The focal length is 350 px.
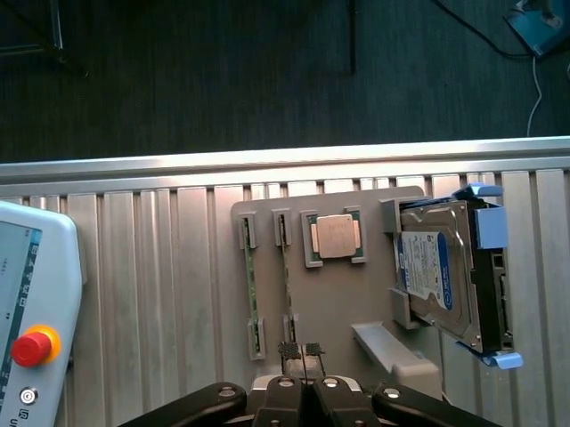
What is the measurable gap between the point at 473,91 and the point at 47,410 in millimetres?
1505

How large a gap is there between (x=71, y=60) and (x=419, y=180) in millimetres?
1251

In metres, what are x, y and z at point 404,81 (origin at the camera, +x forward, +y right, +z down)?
(1.294, 0.447, -0.507)

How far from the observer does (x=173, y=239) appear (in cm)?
37.9

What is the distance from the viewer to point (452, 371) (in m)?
0.38

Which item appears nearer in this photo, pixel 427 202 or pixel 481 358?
pixel 481 358

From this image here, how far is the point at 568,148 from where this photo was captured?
393mm

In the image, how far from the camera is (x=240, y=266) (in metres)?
0.38

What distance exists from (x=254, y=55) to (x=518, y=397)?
1.25 m

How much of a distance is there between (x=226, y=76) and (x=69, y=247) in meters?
1.07

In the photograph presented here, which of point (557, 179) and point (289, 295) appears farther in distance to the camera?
point (557, 179)

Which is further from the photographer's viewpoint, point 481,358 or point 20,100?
point 20,100

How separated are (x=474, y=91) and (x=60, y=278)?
4.750 feet

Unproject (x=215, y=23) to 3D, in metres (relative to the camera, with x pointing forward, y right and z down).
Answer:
(1.276, -0.254, -0.713)

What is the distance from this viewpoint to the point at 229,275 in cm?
37.5

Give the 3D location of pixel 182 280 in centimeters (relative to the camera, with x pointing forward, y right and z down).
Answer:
(37.6, -11.0, 6.8)

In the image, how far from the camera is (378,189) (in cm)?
38.0

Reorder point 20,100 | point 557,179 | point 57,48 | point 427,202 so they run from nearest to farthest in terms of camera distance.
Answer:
point 427,202, point 557,179, point 57,48, point 20,100

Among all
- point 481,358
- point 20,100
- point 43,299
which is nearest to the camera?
point 481,358

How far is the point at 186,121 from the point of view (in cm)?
124.2

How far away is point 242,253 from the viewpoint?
0.38 m

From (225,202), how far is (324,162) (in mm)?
117

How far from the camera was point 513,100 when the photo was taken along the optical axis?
51.63 inches
